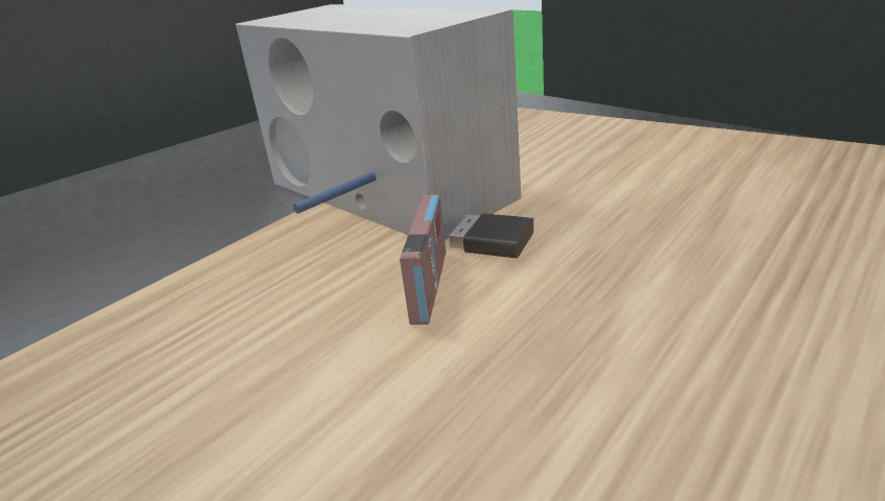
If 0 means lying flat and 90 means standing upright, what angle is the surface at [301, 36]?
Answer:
about 90 deg
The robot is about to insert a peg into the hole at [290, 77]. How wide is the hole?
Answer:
about 48 mm
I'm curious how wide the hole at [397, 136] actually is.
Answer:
about 29 mm
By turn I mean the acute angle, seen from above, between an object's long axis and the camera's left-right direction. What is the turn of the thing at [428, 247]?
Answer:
about 83 deg
